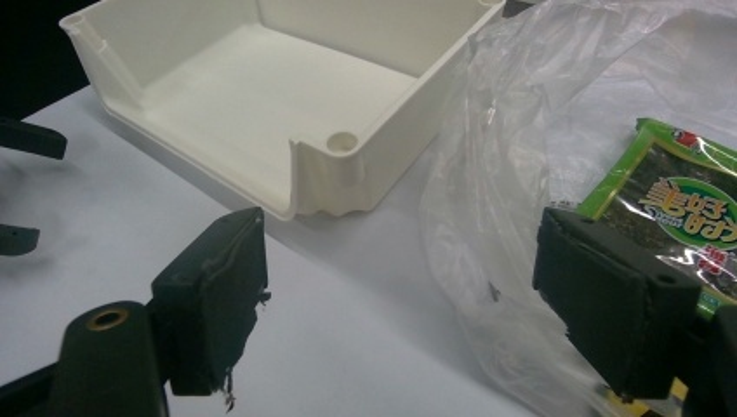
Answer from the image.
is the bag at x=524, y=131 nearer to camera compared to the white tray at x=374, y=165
Yes

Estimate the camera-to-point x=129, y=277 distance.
From the lens, point x=129, y=277 is about 24.7 cm away.

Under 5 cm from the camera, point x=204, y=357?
No

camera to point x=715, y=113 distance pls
The distance between the lens and point x=715, y=113 is 25.5 cm.

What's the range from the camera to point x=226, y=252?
From the viewpoint of this photo, point x=226, y=252 is 7.5 cm away.

